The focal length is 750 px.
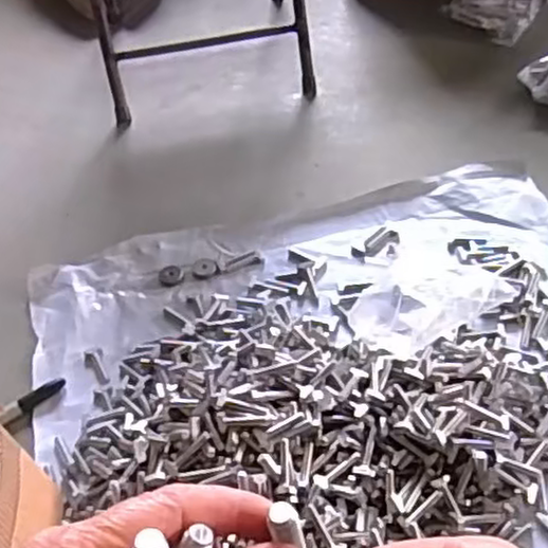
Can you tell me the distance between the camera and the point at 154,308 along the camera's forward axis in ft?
3.196

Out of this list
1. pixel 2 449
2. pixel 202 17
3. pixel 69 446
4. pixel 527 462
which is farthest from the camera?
pixel 202 17

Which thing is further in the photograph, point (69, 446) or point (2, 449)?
point (69, 446)

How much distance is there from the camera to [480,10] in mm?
1326

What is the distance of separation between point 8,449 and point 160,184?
0.567 meters

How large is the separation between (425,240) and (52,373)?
0.509 m

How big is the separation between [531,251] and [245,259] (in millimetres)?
381

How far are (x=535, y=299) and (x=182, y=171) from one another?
22.61 inches

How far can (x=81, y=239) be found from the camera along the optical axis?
110.1 centimetres

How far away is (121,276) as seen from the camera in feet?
3.315

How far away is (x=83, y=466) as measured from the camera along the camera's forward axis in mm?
831

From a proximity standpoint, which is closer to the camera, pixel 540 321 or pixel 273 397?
pixel 273 397

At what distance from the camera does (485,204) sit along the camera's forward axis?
3.369 ft

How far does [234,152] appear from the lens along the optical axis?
3.928ft

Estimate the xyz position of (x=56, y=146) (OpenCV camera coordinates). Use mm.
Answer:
(-338, -197, 1205)

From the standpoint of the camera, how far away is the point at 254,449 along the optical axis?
2.438ft

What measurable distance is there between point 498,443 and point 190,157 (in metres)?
0.679

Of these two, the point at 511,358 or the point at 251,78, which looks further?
the point at 251,78

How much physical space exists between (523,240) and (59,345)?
61.8 centimetres

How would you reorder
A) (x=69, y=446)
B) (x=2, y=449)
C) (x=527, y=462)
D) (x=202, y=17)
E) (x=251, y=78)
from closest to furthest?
(x=2, y=449) < (x=527, y=462) < (x=69, y=446) < (x=251, y=78) < (x=202, y=17)

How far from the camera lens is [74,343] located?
37.52 inches

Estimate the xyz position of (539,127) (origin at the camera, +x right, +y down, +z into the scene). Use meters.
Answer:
(0.409, -0.225, 1.136)

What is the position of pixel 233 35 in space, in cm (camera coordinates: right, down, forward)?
(-7.0, -42.6, 136.9)
